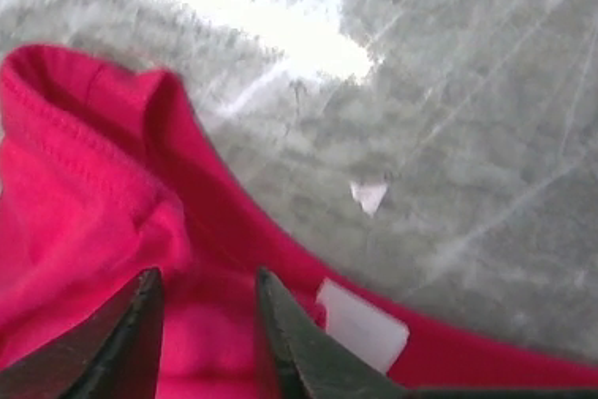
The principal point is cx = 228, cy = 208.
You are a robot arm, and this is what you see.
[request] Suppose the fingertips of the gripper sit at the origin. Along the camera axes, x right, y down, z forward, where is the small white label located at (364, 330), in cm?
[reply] (4.1, 1.3, 1.4)
